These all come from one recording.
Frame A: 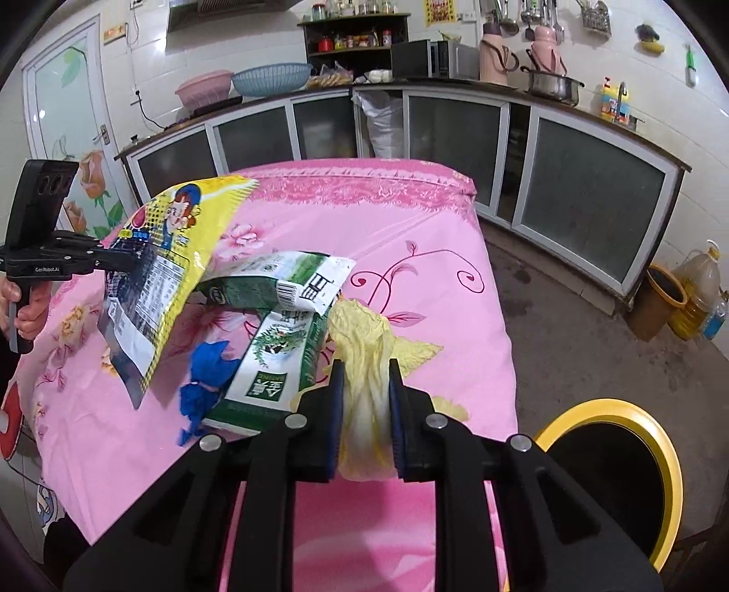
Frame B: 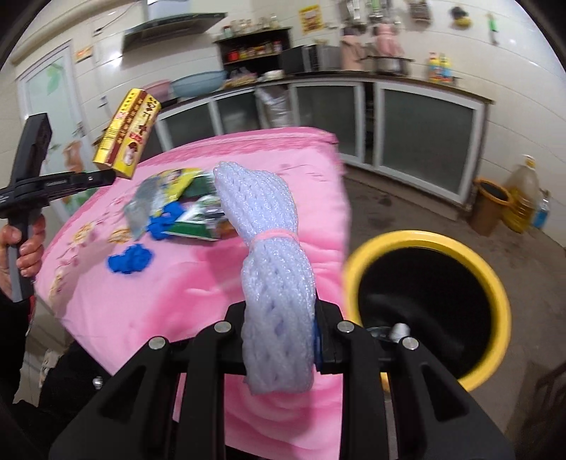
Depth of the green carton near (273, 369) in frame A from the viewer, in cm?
It's roughly 18.8 cm from the lens.

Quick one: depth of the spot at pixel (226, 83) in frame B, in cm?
Estimated at 167.9 cm.

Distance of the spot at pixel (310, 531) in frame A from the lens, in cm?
12.2 cm from the camera.

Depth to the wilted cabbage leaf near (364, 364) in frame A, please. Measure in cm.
Around 12.0 cm.

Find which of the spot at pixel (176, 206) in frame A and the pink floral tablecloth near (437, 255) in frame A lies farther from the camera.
The pink floral tablecloth near (437, 255) in frame A is further away.

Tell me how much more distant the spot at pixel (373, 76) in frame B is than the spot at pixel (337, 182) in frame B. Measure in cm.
Around 44.0 cm deeper.

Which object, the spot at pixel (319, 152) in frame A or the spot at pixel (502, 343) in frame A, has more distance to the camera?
I think the spot at pixel (319, 152) in frame A.

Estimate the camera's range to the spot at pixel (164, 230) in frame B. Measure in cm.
I'd say 29.7 cm.

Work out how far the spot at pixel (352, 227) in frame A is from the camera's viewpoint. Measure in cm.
I'd estimate 37.4 cm.

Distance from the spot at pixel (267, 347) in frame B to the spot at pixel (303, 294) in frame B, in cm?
About 2.5 cm.

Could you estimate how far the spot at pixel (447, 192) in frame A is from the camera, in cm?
45.2 cm.

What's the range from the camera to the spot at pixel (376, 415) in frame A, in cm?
Its depth is about 10.5 cm.

